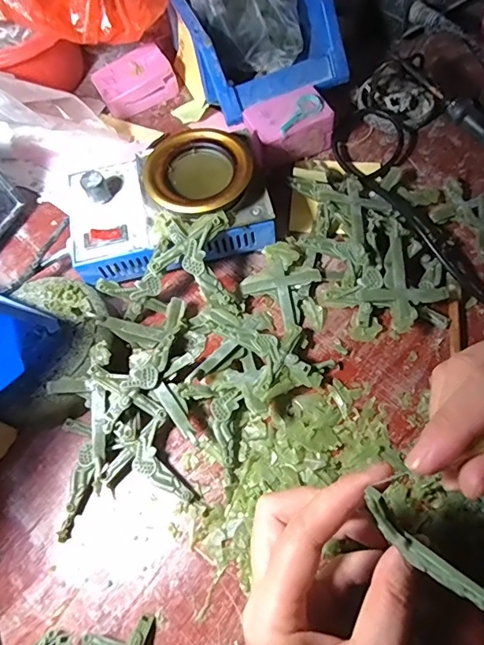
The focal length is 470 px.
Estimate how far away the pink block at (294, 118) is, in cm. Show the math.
Opposite edges: (251, 133), (329, 106)
Actual span ≈ 7.3 cm
Span in the image = √((329 − 251)² + (133 − 106)²) = 83 px
Distance from the camera = focal length × actual span / span in the image = 470 × 7.3 / 83 = 41.3 cm
